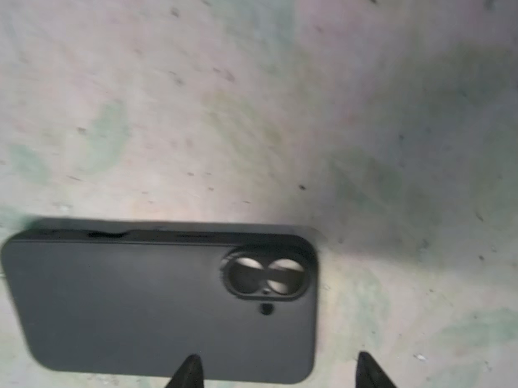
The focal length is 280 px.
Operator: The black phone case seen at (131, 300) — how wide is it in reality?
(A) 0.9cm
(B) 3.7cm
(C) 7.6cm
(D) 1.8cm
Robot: C
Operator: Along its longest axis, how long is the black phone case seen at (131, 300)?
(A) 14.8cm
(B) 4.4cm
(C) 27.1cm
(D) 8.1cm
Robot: A
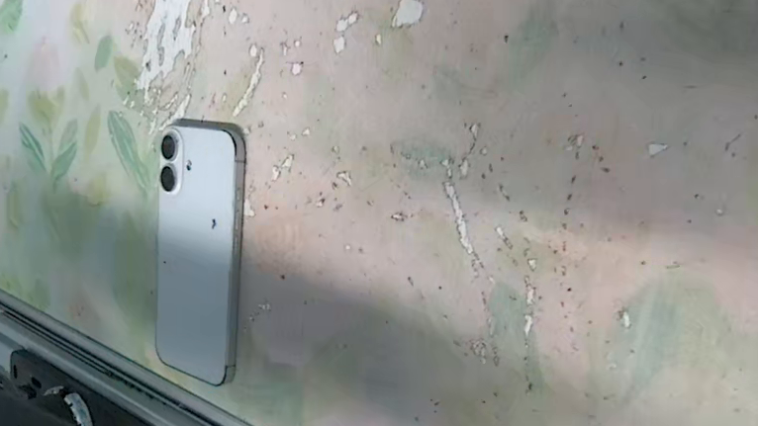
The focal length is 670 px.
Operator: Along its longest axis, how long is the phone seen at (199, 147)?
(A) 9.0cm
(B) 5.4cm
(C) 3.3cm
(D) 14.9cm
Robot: D
